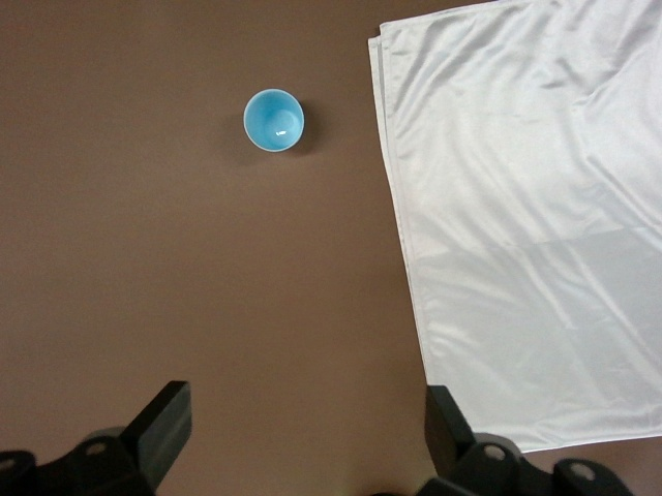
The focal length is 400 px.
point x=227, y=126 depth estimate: 58.6 cm
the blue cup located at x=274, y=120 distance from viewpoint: 57.9 cm
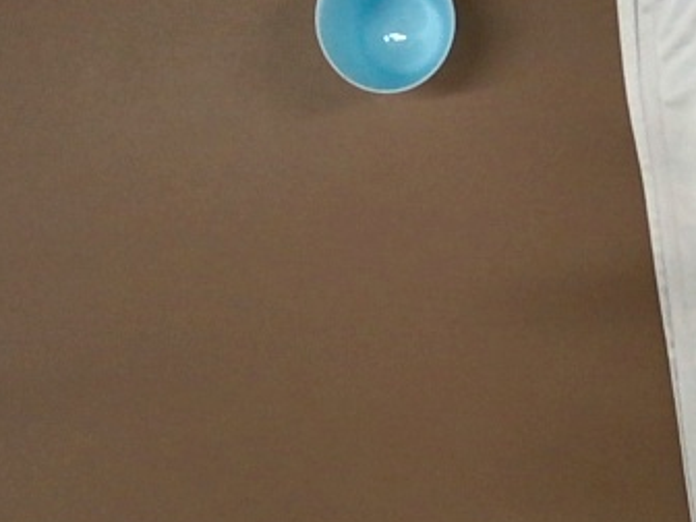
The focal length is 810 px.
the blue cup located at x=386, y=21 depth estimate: 51.9 cm
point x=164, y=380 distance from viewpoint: 60.0 cm
